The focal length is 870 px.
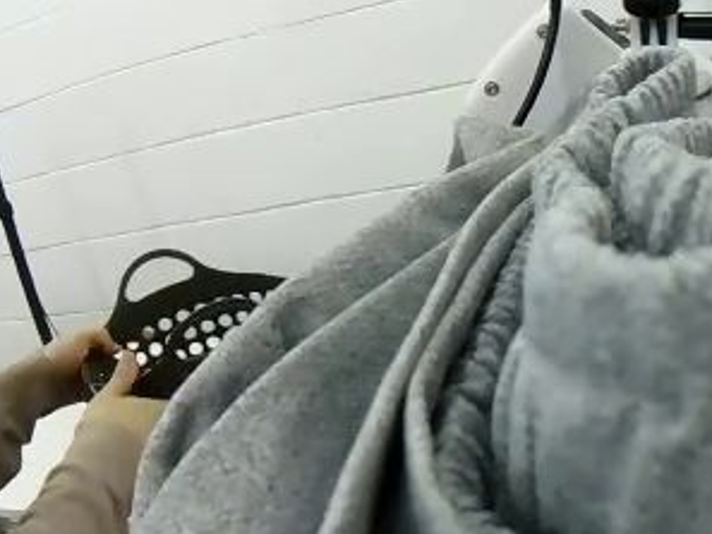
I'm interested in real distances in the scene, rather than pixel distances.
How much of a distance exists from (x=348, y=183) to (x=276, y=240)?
0.21 m

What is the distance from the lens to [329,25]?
1.69 metres

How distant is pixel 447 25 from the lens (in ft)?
5.30

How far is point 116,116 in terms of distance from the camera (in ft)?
6.27

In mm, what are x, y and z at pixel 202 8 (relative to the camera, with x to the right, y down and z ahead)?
(-335, -545, 1767)

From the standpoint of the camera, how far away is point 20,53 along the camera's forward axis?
76.62 inches

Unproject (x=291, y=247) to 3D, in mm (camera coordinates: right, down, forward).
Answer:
(-140, -42, 1863)

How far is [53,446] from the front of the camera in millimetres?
1303

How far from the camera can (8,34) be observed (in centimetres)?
194.1

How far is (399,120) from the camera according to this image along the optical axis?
1700 millimetres

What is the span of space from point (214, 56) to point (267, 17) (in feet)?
0.48

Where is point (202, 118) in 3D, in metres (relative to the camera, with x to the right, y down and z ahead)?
(-0.336, -0.320, 1.843)

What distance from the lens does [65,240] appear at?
81.50 inches

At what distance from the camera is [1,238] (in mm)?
2143
